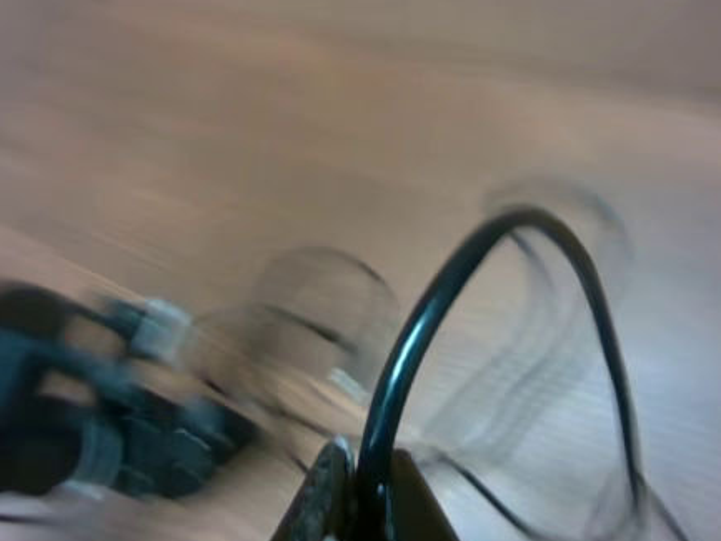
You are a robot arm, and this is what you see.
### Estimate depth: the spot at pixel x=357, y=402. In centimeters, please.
From the viewpoint of this photo, the spot at pixel x=357, y=402 is 51 cm away.

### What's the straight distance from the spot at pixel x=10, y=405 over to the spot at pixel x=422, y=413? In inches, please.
As the crow flies, the spot at pixel x=10, y=405 to the spot at pixel x=422, y=413 is 12 in.

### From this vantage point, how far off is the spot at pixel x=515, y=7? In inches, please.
The z-distance from the camera to the spot at pixel x=515, y=7 is 19 in.

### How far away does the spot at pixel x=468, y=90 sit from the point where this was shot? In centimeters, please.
The spot at pixel x=468, y=90 sits 59 cm from the camera.

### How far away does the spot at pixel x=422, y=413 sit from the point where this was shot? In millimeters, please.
The spot at pixel x=422, y=413 has a depth from the camera of 482 mm.

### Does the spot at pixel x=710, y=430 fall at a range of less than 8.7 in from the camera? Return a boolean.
false

